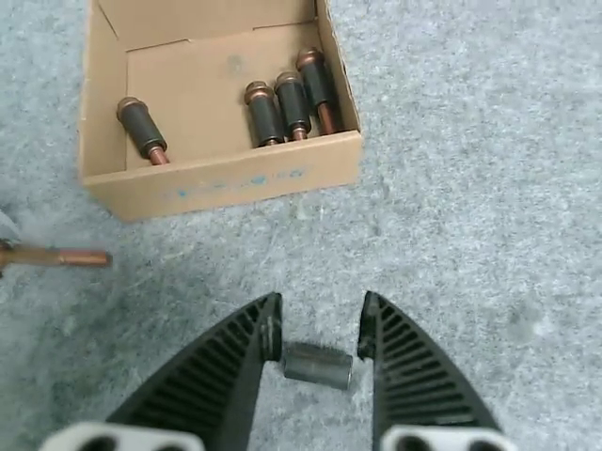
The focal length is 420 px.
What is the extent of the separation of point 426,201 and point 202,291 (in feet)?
0.48

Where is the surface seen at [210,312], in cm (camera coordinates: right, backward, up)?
(-5.8, -24.4, -5.0)

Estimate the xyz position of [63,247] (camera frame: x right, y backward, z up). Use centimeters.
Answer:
(-15.5, -26.5, -1.3)

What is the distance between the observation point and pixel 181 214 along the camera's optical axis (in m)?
0.27

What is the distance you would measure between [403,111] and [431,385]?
0.763 feet

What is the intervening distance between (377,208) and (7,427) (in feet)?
0.79

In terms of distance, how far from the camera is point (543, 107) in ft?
0.95

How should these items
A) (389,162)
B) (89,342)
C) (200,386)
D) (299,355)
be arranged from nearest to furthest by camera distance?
(200,386) < (299,355) < (89,342) < (389,162)

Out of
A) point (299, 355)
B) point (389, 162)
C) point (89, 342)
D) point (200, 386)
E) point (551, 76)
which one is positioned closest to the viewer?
point (200, 386)

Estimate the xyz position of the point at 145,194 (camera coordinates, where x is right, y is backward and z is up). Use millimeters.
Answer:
(-95, -241, 18)

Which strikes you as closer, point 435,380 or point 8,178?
point 435,380

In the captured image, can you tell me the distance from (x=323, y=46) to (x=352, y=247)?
15.6 cm

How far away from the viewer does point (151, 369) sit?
0.23 meters

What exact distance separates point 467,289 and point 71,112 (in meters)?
0.29

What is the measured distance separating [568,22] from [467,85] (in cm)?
10.4

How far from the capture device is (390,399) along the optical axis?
0.302 feet

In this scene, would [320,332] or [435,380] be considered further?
[320,332]

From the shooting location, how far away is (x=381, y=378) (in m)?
0.10

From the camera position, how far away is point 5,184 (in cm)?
28.6

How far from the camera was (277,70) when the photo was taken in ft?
1.02

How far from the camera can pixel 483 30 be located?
0.32 m

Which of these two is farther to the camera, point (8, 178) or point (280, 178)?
point (8, 178)

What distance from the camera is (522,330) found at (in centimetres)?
23.0
